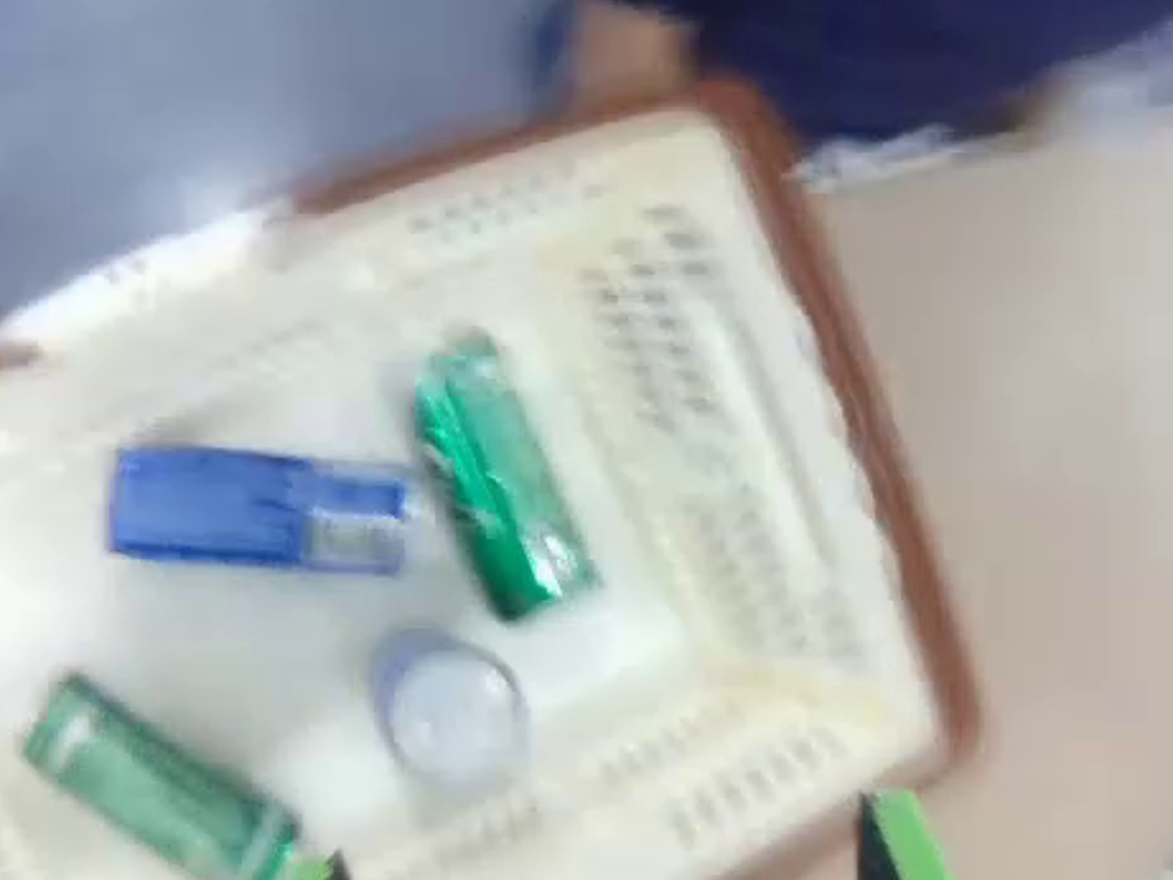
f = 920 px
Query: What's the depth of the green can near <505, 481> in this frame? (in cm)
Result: 40.4
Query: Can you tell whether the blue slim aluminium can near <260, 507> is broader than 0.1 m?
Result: no
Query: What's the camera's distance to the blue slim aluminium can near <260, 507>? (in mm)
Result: 381
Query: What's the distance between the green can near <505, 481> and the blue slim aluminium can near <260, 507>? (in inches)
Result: 4.2
